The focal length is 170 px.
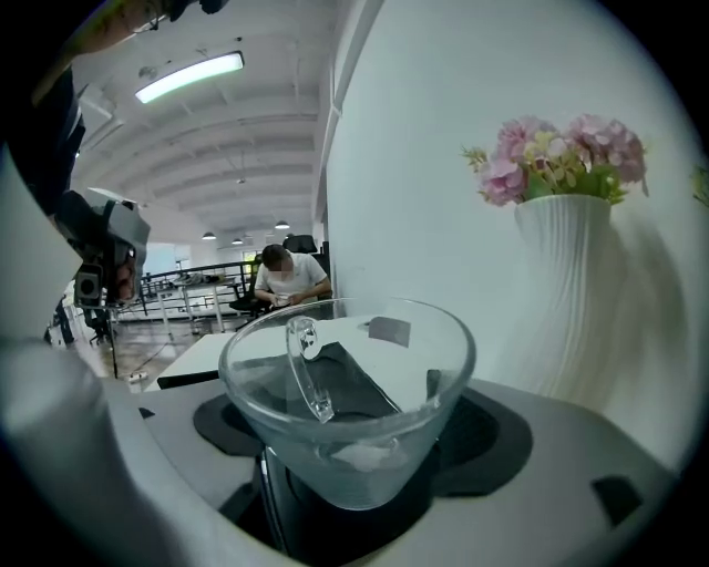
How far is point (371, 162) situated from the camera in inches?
19.61

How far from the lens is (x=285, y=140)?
103.68 inches

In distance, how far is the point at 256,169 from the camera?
324.1 centimetres

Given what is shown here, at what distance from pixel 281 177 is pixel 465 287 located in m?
4.924

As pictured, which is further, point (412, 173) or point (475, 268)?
point (412, 173)

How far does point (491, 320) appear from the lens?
0.144 meters

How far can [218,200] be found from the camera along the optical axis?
3.554 m

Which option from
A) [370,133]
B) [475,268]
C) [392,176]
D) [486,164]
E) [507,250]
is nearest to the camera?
[486,164]

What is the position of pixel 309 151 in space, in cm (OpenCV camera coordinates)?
(-101.3, -300.1, 307.3)

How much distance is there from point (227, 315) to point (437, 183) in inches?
163.30

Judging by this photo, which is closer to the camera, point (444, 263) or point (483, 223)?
point (483, 223)

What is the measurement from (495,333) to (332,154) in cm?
177.4

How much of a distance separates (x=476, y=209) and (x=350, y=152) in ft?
2.886

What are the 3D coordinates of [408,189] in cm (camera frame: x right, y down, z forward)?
(10.5, -19.1, 29.8)

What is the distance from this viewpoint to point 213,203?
353.0 cm

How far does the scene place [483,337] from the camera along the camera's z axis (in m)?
0.153

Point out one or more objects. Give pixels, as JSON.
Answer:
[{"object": "white ribbed vase", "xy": [558, 289]}]

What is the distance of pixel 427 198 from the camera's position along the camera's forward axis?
0.794 ft
